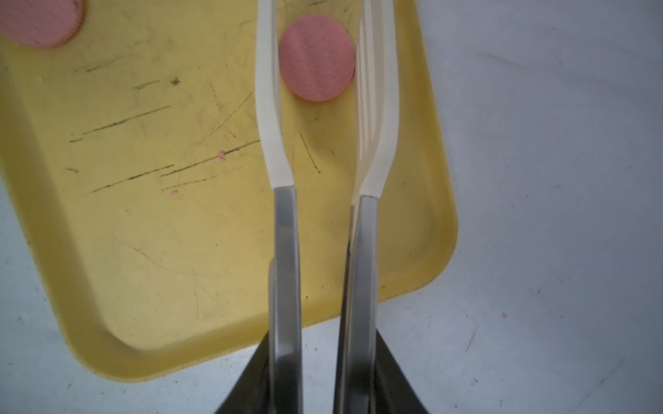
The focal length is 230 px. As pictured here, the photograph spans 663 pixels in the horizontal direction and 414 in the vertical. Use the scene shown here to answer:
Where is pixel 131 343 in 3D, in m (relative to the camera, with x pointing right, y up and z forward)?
(-0.108, -0.072, 0.131)

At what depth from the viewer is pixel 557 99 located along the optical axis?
0.153 metres

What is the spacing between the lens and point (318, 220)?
0.137m

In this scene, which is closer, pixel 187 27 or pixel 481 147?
pixel 187 27

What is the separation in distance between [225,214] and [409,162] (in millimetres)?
111

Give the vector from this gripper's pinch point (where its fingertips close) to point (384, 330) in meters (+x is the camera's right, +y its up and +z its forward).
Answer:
(0.040, -0.024, 0.055)

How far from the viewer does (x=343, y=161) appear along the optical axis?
136mm

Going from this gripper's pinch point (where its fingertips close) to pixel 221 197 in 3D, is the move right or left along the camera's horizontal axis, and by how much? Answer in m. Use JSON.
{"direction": "left", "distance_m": 0.057}

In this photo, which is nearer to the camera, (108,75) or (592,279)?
(108,75)

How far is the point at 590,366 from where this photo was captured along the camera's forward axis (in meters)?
0.171

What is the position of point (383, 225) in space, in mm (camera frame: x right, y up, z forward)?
(37, -11, 142)

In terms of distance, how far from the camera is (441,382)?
6.20 inches

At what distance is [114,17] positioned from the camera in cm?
11.6

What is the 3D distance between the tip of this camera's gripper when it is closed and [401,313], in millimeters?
76

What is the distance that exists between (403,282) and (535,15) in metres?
0.178

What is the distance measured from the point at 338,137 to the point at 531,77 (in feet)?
0.435

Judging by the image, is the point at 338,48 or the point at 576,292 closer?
the point at 338,48

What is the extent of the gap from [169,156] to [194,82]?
3.9cm

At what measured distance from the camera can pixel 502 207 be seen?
15.4 cm

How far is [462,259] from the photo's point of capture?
6.02 inches

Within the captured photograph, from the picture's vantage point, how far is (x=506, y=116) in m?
0.149

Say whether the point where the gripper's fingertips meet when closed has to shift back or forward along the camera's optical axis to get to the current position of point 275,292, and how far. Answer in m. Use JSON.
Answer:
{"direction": "back", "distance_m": 0.030}

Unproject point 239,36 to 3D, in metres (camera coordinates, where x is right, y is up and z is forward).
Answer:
(-0.044, 0.086, 0.124)

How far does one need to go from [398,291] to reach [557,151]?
140 millimetres

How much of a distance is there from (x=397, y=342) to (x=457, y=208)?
0.090 metres
